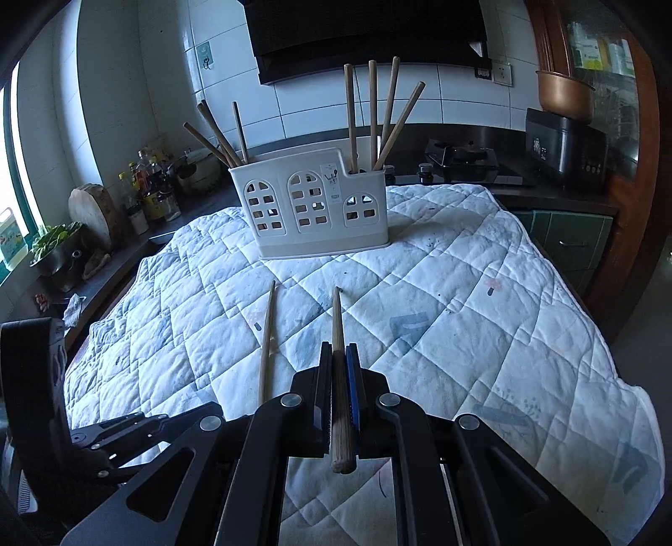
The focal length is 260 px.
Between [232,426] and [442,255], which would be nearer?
[232,426]

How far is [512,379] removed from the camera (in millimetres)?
167

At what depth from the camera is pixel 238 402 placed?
19.5 cm

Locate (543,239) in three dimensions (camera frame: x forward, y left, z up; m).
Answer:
(0.542, -0.585, 0.130)

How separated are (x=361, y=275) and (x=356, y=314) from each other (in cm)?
6.2

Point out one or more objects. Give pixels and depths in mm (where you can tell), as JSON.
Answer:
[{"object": "stove", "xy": [462, 159], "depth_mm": 662}, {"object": "black appliance", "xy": [566, 142]}]

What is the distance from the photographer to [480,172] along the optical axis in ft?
2.044

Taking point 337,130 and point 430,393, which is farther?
point 337,130

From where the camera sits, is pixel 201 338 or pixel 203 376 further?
pixel 201 338

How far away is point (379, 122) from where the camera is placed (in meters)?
0.872

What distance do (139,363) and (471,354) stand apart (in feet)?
1.195

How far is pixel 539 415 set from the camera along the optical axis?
13.4cm

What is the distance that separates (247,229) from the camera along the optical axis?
0.466m

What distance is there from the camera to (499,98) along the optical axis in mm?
695

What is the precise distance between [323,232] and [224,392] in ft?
0.742

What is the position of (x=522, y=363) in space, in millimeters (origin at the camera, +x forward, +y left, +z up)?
(173, -162, -67)

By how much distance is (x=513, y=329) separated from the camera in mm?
203

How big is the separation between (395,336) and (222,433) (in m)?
0.188
